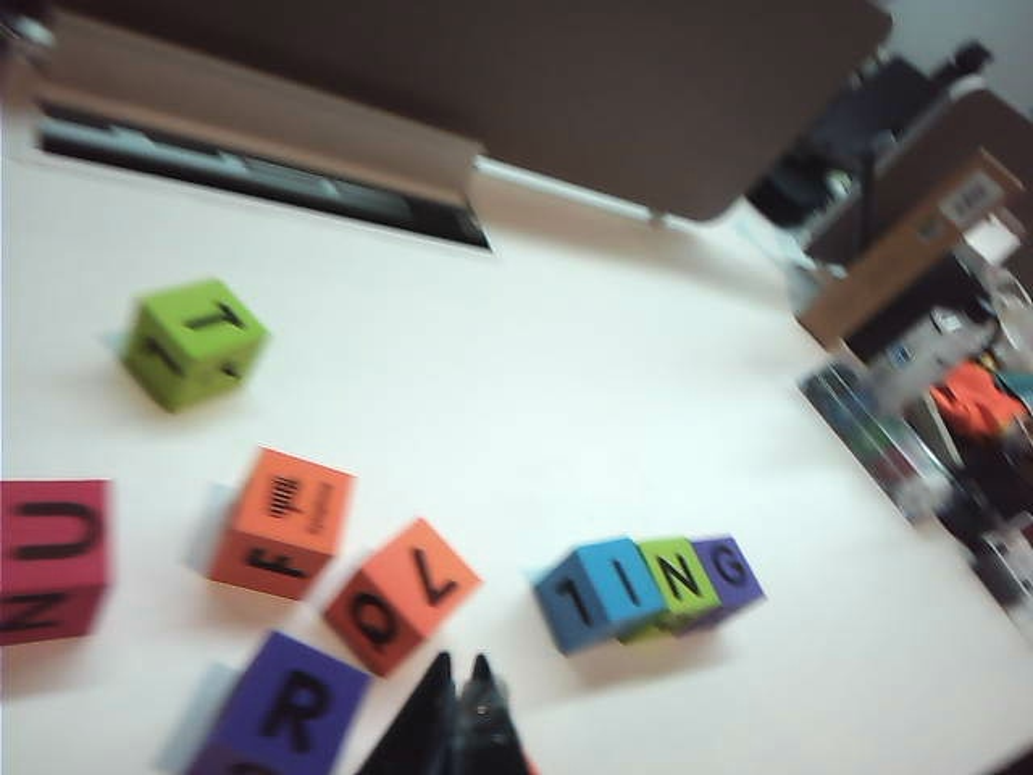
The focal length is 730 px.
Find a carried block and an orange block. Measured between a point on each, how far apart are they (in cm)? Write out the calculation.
Carried block: at (55, 520), depth: about 30.3 cm
Orange block: at (288, 515), depth: about 36.1 cm
Offset in the image plane: about 7.7 cm
Depth offset = 36.1 - 30.3 = 5.8 cm
Distance = sqrt(offset in the image plane^2 + depth offset^2) = sqrt(7.7^2 + 5.8^2) = 9.6 cm
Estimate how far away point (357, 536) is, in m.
0.433
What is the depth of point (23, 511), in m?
0.298
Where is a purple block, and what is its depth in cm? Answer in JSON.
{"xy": [288, 711], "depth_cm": 30.2}
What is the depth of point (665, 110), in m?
0.817
